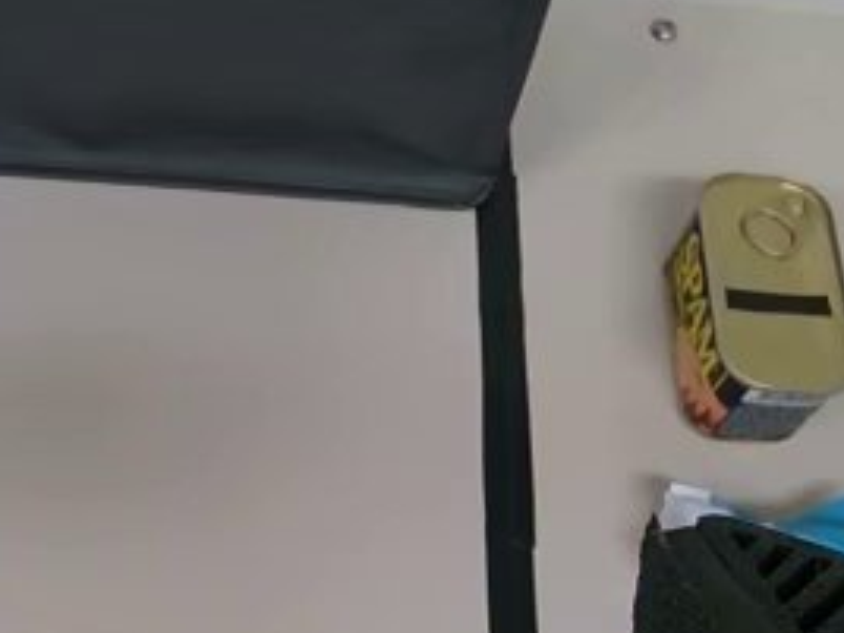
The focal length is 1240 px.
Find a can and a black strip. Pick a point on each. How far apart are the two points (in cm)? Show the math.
Can: at (757, 275), depth ~ 48.1 cm
Black strip: at (505, 376), depth ~ 50.4 cm
Gap across the image ~ 10.2 cm
Depth gap = 50.4 - 48.1 = 2.3 cm
Straight-line distance = sqrt(gap across the image**2 + depth gap**2) = sqrt(10.2**2 + 2.3**2) = 10.5 cm
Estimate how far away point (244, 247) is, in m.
0.521
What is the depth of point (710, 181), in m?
0.505
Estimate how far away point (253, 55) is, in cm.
47.0
